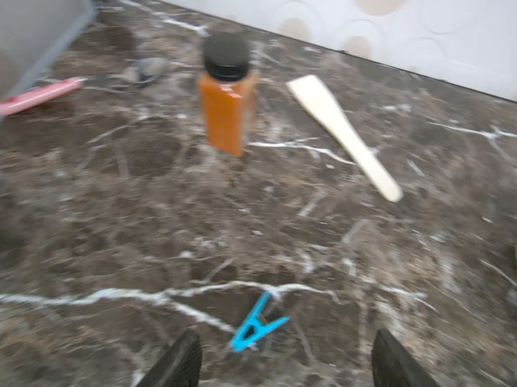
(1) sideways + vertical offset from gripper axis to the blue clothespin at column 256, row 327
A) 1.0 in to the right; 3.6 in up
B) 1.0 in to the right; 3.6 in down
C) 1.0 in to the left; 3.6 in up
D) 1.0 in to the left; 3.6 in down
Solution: D)
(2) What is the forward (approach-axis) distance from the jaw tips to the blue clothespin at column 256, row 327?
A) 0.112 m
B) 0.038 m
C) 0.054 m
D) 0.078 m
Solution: D)
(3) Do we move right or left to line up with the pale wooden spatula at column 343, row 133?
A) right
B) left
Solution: A)
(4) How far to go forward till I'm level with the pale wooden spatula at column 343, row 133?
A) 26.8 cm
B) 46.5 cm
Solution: A)
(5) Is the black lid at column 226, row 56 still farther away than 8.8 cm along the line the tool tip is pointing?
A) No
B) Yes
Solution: B)
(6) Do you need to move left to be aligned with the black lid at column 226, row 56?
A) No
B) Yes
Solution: B)
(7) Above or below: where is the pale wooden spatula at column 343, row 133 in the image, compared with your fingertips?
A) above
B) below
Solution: A)
